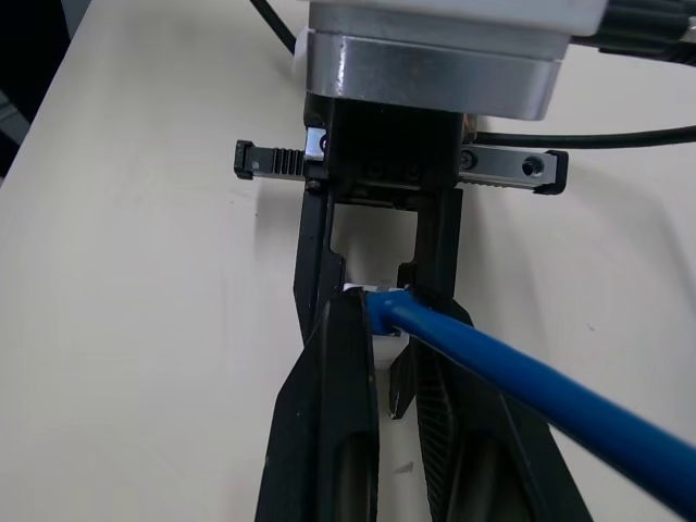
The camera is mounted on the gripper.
Depth reading at pixel (339, 300)? Roughly is fine.
0.08 m
How much distance separates the camera from pixel (507, 160)? Roughly is fine.
0.13 m
In this photo, does pixel (559, 278) lie less than 0.11 m from the point the shot was taken from?
no
Straight-line distance, pixel (507, 160) to pixel (479, 226)? Roughly is fine.
0.06 m
Distance of pixel (489, 149) from the lens? Roughly is fine.
0.13 m
